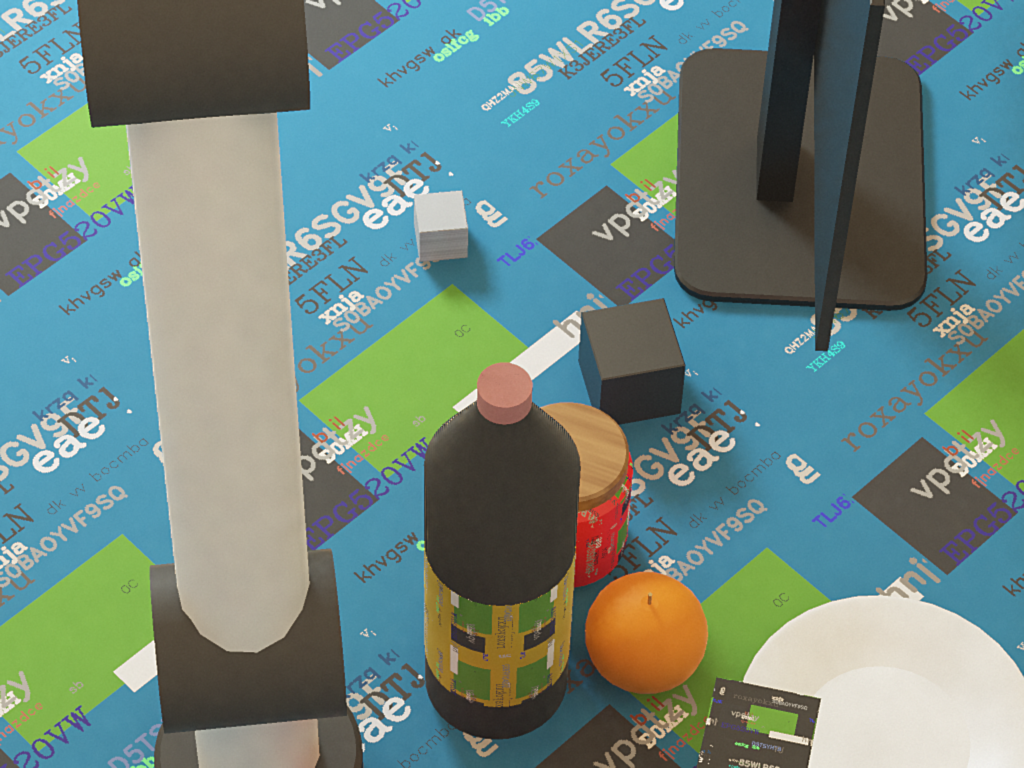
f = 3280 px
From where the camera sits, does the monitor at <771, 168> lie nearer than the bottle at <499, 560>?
No.
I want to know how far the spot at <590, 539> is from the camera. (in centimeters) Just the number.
202
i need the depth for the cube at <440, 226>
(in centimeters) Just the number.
219
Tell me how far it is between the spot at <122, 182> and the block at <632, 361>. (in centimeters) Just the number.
39
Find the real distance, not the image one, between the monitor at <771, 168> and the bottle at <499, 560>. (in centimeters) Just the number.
48
